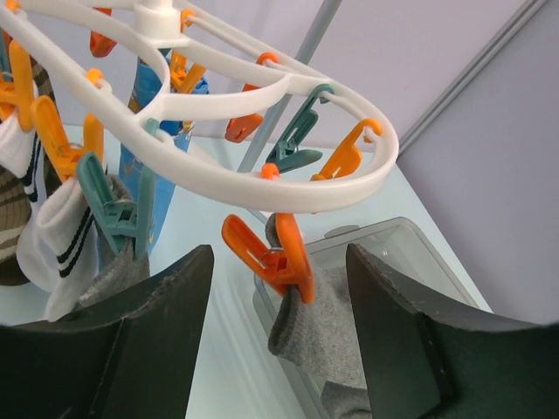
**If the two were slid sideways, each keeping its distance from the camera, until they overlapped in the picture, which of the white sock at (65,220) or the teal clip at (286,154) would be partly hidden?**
the teal clip

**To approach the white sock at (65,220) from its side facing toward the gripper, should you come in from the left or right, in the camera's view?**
right

